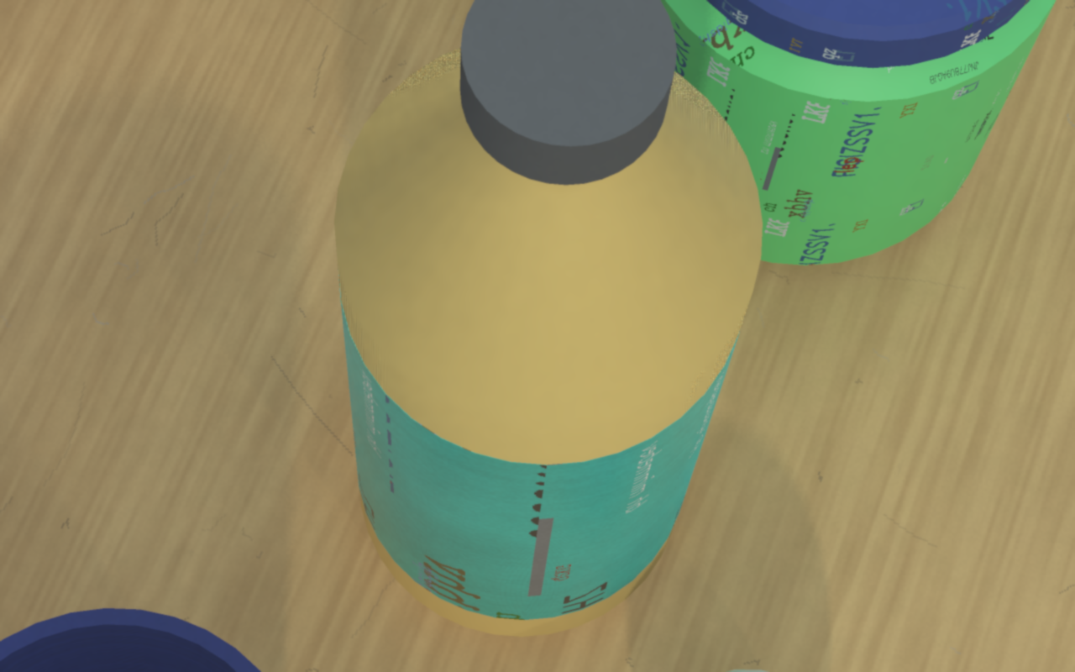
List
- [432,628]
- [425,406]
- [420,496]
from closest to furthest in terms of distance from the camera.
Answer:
[425,406] < [420,496] < [432,628]

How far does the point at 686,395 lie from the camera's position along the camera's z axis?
0.396 meters

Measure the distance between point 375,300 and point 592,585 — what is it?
0.401ft

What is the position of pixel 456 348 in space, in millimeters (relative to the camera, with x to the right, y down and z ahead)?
(-13, 2, 378)

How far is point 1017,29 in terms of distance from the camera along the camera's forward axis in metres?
0.469

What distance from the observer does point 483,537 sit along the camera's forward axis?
0.449 m

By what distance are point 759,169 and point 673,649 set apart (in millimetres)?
103

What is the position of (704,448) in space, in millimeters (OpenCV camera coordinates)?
(36, 25, 533)

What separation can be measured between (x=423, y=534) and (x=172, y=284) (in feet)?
0.353

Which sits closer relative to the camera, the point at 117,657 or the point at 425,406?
the point at 425,406

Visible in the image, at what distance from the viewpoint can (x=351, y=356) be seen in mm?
420

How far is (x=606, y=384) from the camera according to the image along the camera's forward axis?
14.96 inches

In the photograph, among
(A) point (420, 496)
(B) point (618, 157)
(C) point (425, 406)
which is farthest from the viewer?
(A) point (420, 496)

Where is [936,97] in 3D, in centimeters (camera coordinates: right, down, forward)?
(7.6, -4.6, 46.9)

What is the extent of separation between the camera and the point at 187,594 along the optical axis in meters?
0.517

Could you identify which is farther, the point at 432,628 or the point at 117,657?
the point at 432,628

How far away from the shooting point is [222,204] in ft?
1.799

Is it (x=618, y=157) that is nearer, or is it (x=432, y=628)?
(x=618, y=157)

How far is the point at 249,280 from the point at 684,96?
18.1 cm

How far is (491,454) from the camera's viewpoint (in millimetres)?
402

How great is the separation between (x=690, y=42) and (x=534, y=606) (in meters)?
0.117

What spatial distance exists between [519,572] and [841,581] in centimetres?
8.9

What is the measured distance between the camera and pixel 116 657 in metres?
0.450
